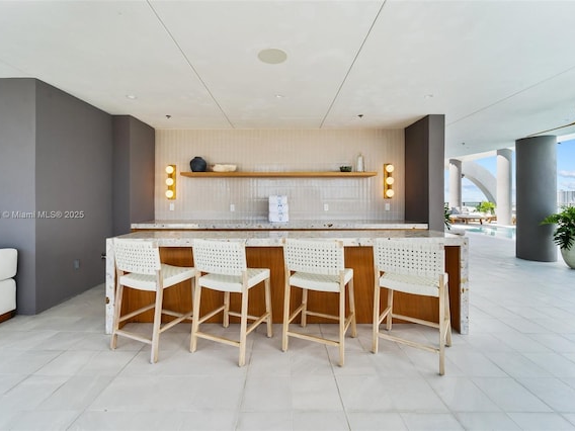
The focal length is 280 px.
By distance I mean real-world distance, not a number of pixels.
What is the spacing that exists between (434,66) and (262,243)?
2.28 m

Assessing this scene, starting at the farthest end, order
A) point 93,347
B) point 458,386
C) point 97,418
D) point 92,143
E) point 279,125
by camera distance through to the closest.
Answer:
point 279,125 → point 92,143 → point 93,347 → point 458,386 → point 97,418

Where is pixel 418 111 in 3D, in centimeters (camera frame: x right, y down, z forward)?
(182, -144, 395)

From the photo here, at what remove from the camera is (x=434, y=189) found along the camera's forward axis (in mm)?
4118

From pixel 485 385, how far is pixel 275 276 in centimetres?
170

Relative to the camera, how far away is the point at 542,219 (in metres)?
5.61

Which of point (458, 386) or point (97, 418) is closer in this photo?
point (97, 418)

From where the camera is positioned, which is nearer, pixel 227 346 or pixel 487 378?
pixel 487 378

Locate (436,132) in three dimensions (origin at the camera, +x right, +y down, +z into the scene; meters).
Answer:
(2.14, -1.20, 4.10)

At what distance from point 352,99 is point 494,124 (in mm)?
2852

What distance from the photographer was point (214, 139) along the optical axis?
4769 millimetres

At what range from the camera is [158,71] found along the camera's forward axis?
265 centimetres

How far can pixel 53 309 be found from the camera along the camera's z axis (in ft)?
9.80

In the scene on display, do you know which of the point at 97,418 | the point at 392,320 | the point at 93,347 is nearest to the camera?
the point at 97,418

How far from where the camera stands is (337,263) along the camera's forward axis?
6.78ft

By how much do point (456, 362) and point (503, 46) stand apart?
251 centimetres

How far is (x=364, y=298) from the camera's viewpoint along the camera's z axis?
2.74m

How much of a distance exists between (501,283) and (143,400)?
15.4 ft

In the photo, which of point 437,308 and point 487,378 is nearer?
point 487,378

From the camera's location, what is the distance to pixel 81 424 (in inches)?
56.8

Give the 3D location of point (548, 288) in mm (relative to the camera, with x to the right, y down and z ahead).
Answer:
(3519, 994, 3905)

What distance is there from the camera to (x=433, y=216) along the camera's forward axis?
4137mm

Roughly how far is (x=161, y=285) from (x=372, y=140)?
4.10 m
